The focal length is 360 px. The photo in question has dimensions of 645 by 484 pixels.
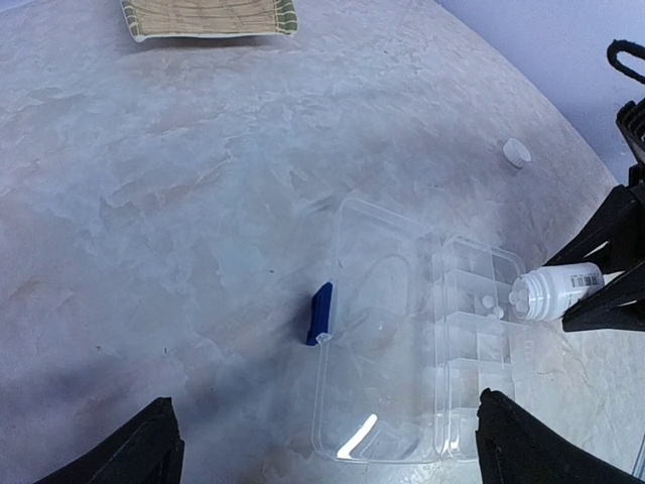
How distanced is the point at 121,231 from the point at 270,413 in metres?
0.111

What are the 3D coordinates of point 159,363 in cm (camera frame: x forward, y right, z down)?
(13.4, -6.9, 5.1)

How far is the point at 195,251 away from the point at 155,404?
0.092m

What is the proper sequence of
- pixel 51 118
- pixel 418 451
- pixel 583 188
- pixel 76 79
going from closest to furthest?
1. pixel 418 451
2. pixel 51 118
3. pixel 76 79
4. pixel 583 188

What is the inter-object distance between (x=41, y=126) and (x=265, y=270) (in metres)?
0.172

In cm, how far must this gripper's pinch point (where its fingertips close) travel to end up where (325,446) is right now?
5.8

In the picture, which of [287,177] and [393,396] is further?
[287,177]

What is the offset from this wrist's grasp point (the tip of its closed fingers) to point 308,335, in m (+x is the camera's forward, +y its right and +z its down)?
(0.066, -0.008, -0.008)

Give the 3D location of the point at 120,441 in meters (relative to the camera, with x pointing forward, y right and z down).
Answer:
(0.066, -0.048, 0.047)

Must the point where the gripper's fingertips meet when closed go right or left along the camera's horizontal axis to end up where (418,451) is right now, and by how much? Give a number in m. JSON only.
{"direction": "right", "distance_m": 0.045}

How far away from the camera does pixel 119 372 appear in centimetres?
12.6

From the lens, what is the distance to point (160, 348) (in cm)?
13.7

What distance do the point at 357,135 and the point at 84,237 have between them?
0.189 meters

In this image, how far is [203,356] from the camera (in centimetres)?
14.2

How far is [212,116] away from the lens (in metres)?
0.213

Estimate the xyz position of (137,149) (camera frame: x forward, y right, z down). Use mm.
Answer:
(182, -108, -54)

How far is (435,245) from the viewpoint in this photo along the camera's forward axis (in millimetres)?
219

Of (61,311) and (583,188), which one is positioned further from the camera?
(583,188)

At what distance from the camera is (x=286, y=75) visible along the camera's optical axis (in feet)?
0.857

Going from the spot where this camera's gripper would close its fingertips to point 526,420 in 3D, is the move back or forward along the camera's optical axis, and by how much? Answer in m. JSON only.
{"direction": "back", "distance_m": 0.023}

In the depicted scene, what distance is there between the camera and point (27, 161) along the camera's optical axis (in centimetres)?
15.3

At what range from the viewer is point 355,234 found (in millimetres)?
202

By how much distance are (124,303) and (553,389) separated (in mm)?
261

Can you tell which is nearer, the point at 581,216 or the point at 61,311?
the point at 61,311

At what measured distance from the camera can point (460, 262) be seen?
8.63 inches

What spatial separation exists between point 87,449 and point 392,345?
15.1cm

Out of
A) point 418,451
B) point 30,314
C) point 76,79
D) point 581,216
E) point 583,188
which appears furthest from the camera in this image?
point 583,188
